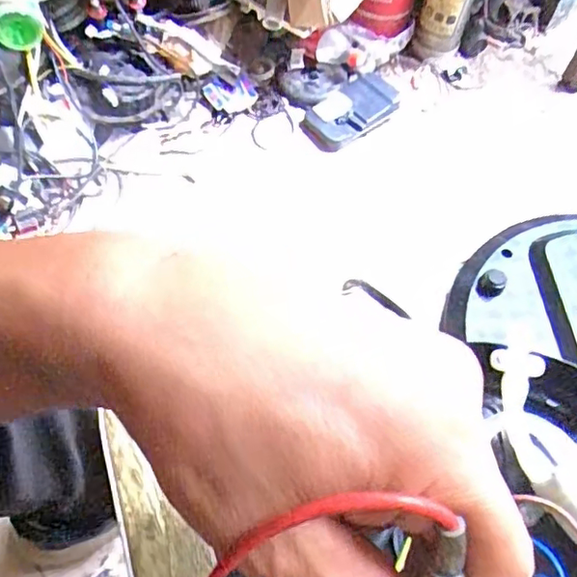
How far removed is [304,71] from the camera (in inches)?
43.89

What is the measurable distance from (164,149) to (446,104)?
56.2 cm

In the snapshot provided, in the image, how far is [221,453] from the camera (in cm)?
13.6

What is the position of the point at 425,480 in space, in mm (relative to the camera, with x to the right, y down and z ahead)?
(30, 43, 131)

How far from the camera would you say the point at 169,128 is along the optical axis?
102.7 centimetres

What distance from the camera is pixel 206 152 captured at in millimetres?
1070

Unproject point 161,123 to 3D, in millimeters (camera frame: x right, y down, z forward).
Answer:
(-219, -286, 1018)

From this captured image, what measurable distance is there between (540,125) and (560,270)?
990 millimetres

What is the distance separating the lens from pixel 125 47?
965mm

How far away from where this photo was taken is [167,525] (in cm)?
29.2

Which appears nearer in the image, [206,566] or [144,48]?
[206,566]

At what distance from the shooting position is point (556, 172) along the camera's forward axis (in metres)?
1.264

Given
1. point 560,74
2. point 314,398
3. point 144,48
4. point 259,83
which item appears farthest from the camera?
point 560,74

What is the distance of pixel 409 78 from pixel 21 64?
0.727 m

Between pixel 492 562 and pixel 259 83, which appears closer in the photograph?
pixel 492 562

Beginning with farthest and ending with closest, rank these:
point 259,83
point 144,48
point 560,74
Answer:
point 560,74, point 259,83, point 144,48

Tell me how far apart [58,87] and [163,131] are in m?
0.183

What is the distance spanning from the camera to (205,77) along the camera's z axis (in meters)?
1.029

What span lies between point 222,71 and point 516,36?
641 mm

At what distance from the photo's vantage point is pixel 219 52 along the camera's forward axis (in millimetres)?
1079

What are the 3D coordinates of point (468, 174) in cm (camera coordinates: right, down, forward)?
(37.7, -23.9, 123.4)

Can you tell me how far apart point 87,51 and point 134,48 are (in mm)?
80

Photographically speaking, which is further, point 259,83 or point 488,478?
point 259,83
